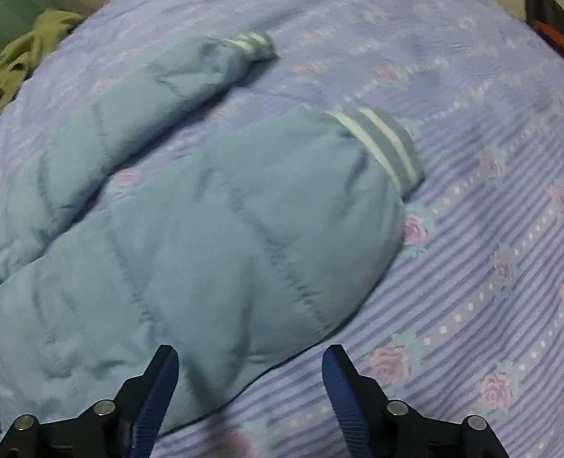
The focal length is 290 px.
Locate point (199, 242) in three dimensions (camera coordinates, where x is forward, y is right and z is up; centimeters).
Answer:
(12.9, -3.7, -0.6)

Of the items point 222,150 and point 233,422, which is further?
point 222,150

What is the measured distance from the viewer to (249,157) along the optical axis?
5.66 inches

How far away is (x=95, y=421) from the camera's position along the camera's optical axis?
53 mm

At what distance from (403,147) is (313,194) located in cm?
6.1

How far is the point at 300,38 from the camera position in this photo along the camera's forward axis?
243 mm

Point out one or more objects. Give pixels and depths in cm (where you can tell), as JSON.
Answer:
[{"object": "olive garment", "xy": [17, 66]}, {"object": "pants", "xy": [174, 248], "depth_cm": 13.0}, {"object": "bedspread", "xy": [508, 276]}]

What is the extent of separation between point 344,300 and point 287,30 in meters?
0.274

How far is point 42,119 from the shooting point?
12.37 inches

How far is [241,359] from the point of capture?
0.377 ft

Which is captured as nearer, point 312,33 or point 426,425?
point 426,425

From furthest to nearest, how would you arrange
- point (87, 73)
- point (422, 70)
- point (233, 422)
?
point (87, 73)
point (422, 70)
point (233, 422)

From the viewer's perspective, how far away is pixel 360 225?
0.124 meters

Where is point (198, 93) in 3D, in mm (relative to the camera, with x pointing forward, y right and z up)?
(210, -63, 110)

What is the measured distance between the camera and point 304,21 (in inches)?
10.27

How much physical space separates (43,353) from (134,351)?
0.075 meters

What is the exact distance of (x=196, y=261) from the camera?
0.411 ft

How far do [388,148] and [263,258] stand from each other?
0.084 metres
